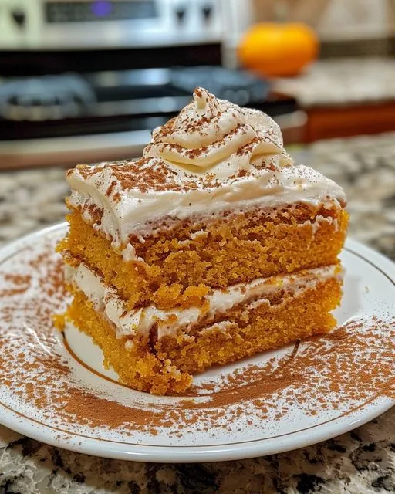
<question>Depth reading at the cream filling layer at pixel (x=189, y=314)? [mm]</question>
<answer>302 mm.</answer>
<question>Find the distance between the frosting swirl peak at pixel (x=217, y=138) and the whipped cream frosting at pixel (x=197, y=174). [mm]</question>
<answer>16 mm.</answer>
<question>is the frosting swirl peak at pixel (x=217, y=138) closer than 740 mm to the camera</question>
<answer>Yes.</answer>
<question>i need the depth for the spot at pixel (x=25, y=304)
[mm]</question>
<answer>343 mm.</answer>
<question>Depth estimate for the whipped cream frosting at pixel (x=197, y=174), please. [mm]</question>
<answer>306 mm.</answer>
